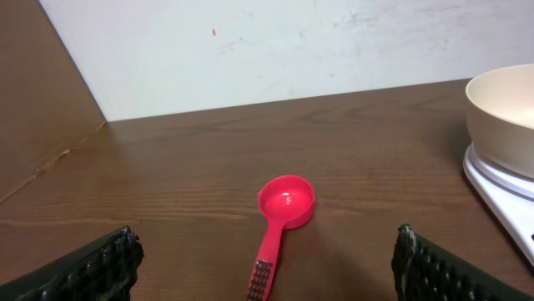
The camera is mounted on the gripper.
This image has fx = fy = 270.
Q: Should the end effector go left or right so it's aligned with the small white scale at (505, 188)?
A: right
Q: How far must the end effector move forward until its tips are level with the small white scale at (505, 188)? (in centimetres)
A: approx. 15.5 cm
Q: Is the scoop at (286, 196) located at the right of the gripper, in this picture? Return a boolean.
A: true
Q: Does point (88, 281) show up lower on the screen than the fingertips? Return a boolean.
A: true
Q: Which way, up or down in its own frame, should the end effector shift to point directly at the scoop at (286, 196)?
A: down
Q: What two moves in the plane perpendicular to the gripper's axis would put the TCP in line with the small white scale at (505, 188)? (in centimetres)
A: right: 23.7 cm; down: 8.0 cm
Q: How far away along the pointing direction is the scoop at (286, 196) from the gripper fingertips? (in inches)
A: approx. 8.0 in
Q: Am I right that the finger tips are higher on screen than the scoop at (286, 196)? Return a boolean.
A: false
